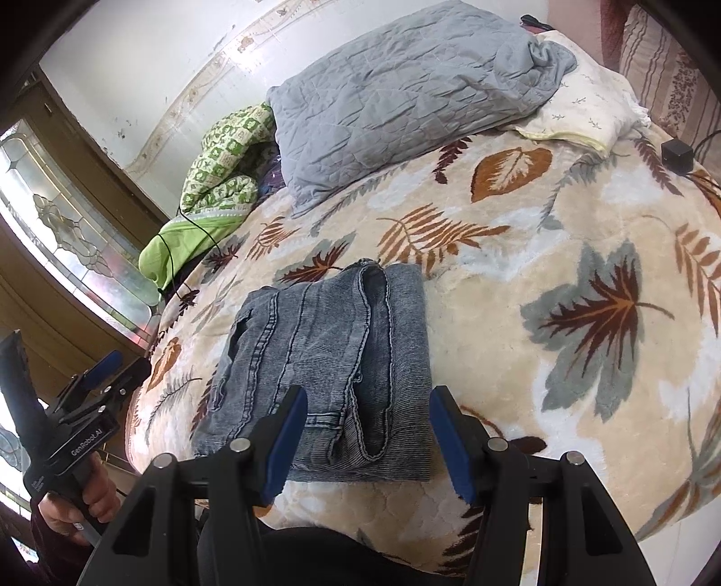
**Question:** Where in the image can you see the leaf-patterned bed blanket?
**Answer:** column 518, row 280

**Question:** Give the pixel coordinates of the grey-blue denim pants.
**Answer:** column 325, row 361

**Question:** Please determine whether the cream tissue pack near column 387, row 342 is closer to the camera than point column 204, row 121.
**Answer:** Not found

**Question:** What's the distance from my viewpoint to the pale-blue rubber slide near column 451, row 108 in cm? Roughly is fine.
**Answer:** Not in this picture

